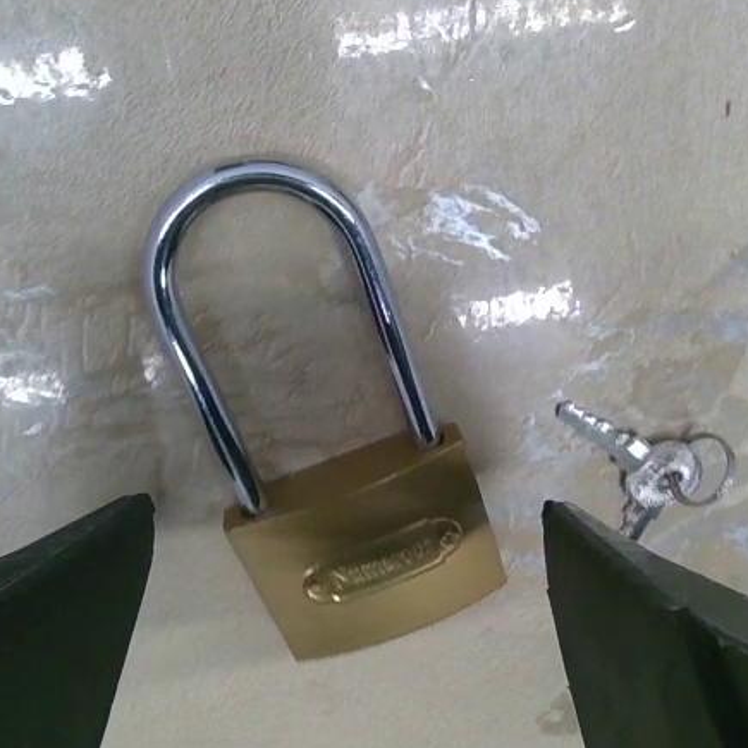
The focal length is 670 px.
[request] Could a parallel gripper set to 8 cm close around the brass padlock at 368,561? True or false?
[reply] True.
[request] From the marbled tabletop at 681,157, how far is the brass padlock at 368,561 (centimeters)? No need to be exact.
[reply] 11 cm.
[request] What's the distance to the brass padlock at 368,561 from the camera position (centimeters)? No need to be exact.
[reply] 15 cm.
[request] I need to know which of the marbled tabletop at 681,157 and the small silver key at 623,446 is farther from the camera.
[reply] The small silver key.
